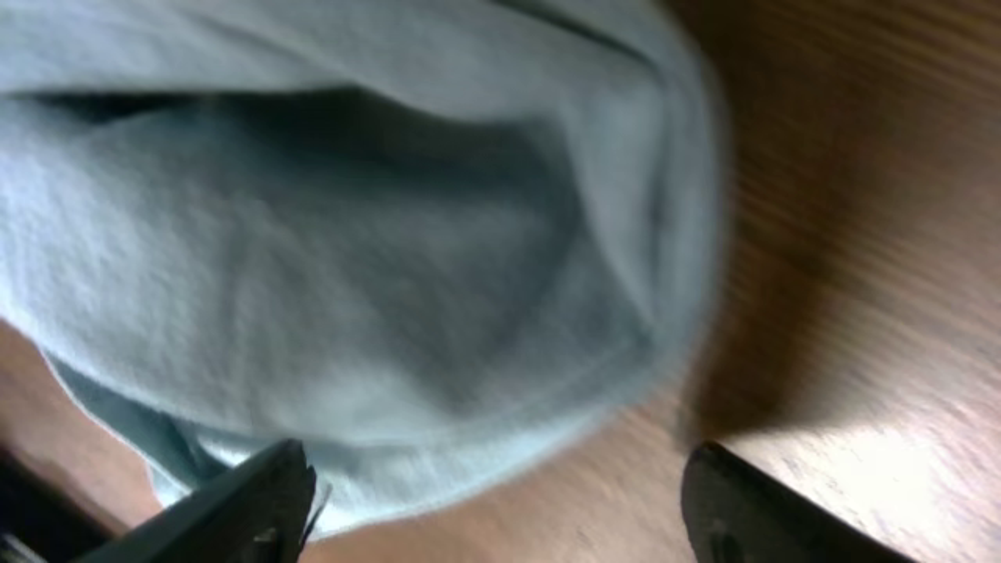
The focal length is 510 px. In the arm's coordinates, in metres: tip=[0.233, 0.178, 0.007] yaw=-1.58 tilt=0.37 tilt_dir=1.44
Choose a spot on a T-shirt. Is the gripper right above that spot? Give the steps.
T-shirt: pixel (360, 249)
Going straight down, the gripper lands at: (512, 433)
Offset right in the image ≈ -0.028 m
Offset up in the image ≈ 0.038 m
Image right, in the arm's axes = (cos(yaw), sin(yaw)) = (cos(-1.58), sin(-1.58)) = (-0.009, -1.000)
Image up, in the arm's axes = (-sin(yaw), cos(yaw)) = (1.000, -0.009)
Move = offset right × image right + offset up × image up = -0.028 × (-0.009, -1.000) + 0.038 × (1.000, -0.009) = (0.038, 0.028) m
Target = tip + move = (0.233, 0.178) + (0.038, 0.028) = (0.271, 0.206) m
Length of the move = √(0.038² + 0.028²) = 0.047 m
Lined up (within 0.02 m)? 0.047 ≥ 0.02, so no
